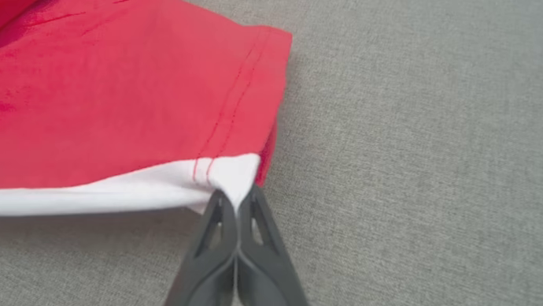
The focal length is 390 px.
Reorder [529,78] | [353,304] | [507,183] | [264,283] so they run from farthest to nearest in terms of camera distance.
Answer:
[529,78] > [507,183] > [353,304] > [264,283]

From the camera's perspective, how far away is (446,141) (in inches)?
7.12

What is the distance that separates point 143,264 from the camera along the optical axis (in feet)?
0.522

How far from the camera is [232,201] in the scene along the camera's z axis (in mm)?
93

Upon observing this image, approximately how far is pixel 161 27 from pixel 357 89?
0.112 meters

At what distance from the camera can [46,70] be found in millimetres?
213

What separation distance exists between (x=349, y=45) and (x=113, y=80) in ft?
0.424

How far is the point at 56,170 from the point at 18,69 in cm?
9.9

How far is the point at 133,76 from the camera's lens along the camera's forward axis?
0.651 feet

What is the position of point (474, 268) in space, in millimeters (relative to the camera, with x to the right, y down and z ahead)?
(75, 43, 151)

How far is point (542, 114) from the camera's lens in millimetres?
187

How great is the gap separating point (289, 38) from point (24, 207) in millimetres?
152

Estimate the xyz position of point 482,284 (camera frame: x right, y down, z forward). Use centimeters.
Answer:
(7.7, 4.8, 14.7)

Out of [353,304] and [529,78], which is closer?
[353,304]

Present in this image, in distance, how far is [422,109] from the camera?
191 millimetres

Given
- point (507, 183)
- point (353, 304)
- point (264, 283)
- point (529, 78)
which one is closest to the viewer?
point (264, 283)

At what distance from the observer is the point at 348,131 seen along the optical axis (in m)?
0.186

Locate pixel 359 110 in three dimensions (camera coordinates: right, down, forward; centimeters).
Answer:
(4.2, -2.1, 19.3)

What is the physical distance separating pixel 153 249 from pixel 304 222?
65 mm

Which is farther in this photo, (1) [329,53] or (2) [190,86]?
(1) [329,53]

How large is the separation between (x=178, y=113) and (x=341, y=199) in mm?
80

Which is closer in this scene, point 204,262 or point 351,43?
point 204,262

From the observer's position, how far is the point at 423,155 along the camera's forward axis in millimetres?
177
